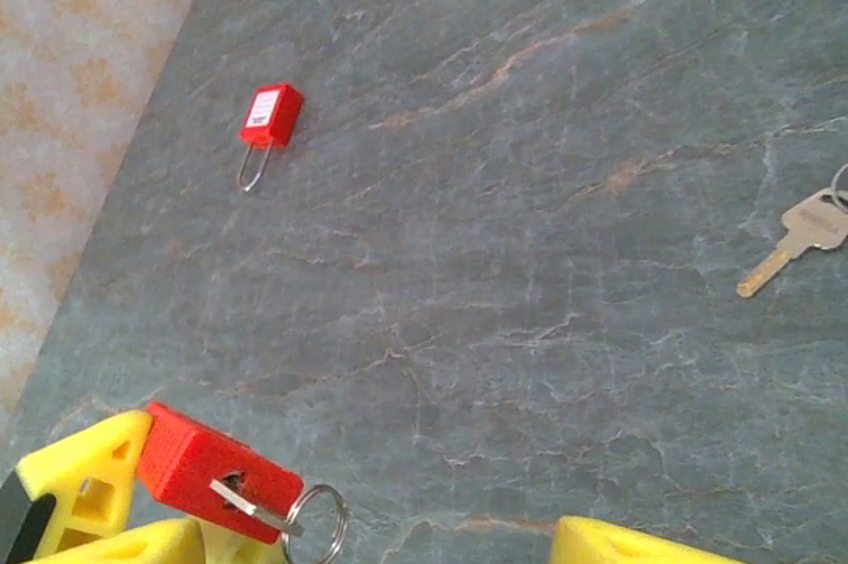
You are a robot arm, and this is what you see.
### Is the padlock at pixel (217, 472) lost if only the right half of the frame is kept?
yes

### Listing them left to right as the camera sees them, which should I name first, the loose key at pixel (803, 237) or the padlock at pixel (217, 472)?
the padlock

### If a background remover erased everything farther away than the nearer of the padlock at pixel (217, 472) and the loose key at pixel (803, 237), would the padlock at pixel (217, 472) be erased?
no

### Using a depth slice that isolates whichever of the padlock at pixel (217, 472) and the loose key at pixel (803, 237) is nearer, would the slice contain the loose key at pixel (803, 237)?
no

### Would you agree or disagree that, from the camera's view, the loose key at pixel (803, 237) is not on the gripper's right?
disagree

